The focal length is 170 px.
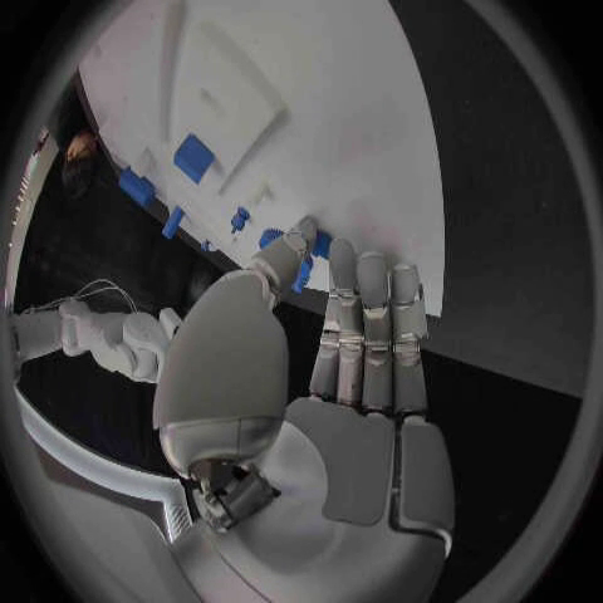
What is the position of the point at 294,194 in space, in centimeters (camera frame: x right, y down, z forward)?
(-0.6, -5.7, 10.4)

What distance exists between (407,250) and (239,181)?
5.05 inches

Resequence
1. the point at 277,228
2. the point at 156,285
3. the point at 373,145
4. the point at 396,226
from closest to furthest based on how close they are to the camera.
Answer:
1. the point at 373,145
2. the point at 396,226
3. the point at 277,228
4. the point at 156,285

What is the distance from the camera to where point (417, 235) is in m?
0.083

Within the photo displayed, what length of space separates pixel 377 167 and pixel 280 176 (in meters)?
0.059

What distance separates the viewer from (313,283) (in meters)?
0.228

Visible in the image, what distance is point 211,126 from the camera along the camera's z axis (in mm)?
67

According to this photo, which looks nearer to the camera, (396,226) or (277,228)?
(396,226)

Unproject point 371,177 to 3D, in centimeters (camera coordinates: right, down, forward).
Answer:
(3.3, -4.9, 7.1)

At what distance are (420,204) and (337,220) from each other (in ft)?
0.176

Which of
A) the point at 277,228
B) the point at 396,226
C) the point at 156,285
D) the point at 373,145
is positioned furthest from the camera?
the point at 156,285

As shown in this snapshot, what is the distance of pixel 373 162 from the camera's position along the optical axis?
0.064 metres

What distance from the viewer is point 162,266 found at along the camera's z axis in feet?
1.821

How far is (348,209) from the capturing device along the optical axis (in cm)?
9.4

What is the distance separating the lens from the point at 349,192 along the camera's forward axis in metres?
0.084

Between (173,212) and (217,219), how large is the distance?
7.1 cm

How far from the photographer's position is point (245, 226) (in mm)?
180

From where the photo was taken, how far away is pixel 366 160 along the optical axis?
0.064 m

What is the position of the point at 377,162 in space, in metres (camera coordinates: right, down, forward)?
(0.033, -0.050, 0.063)

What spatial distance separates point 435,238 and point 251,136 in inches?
4.22

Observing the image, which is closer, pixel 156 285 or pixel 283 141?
pixel 283 141

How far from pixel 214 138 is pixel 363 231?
10.5 centimetres
